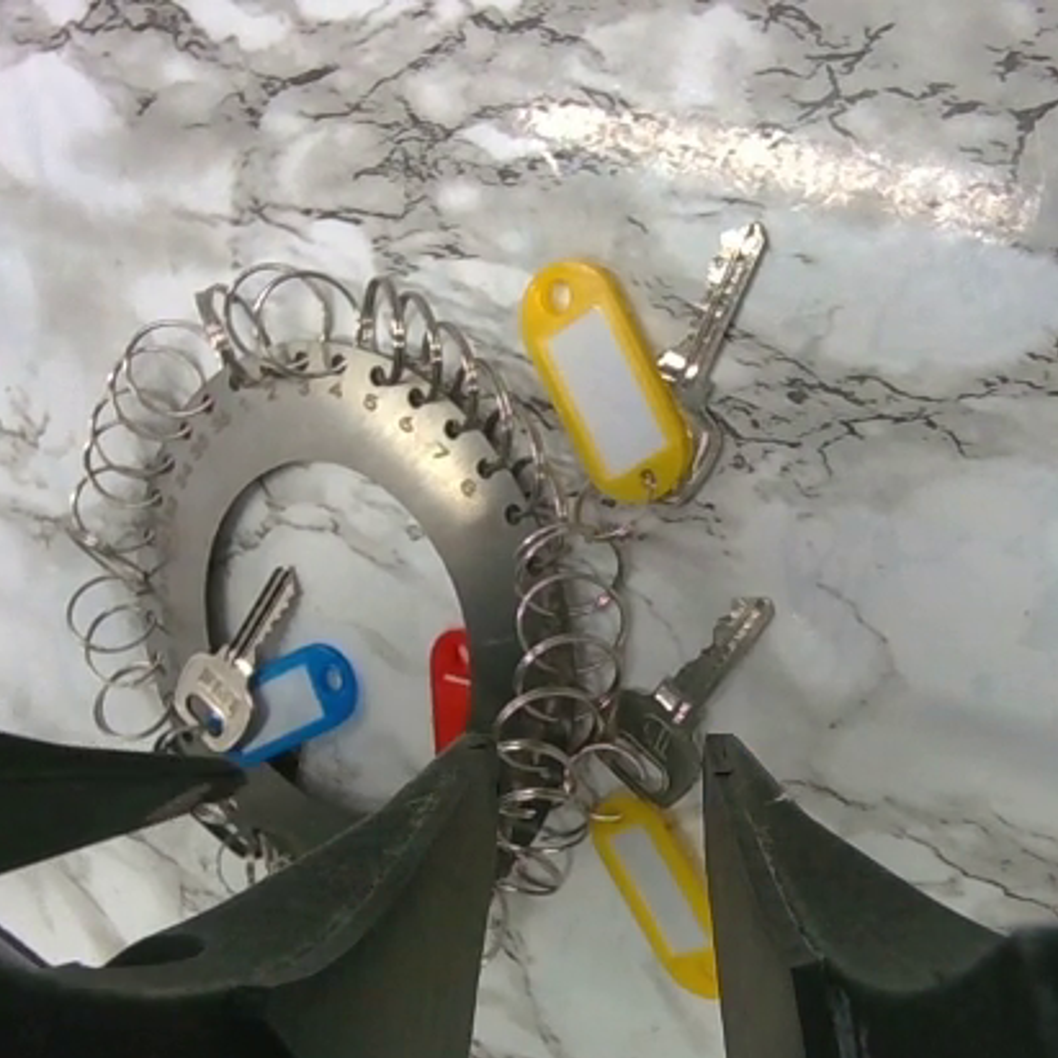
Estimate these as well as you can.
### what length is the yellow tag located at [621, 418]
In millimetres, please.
49 mm

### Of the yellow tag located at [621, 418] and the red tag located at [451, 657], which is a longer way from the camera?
the red tag

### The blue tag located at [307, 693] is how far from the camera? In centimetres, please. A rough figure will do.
26 cm

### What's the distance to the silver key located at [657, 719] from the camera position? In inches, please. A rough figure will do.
8 in

